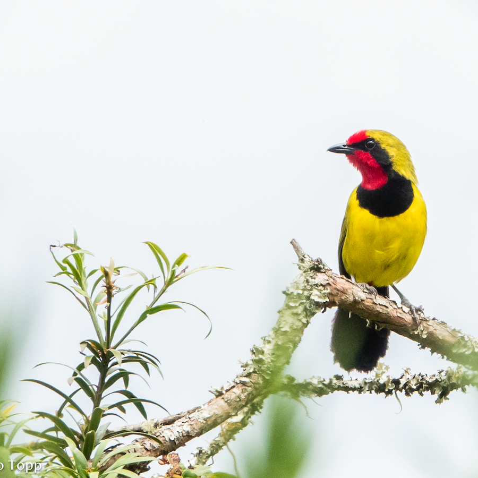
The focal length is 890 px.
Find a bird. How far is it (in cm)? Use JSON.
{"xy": [377, 238], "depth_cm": 76.9}
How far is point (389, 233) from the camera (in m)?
0.766
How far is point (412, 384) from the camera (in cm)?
56.4
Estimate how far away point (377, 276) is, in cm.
79.1
